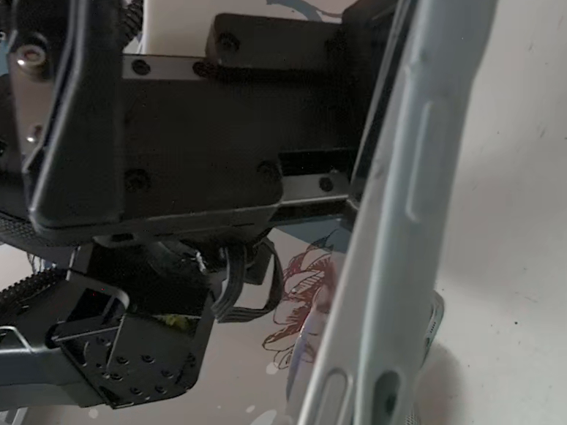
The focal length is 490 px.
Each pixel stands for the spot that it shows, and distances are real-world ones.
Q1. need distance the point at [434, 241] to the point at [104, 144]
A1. I'd say 8.5 cm.

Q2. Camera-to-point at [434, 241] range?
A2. The depth is 7.3 cm.

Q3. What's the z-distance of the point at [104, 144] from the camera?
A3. Somewhere near 12.6 cm.

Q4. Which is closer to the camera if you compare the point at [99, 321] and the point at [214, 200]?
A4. I'd say the point at [214, 200].

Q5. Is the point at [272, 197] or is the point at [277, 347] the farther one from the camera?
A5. The point at [277, 347] is more distant.

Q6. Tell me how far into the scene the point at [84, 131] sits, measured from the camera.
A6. The camera is 12.3 cm from the point at [84, 131].

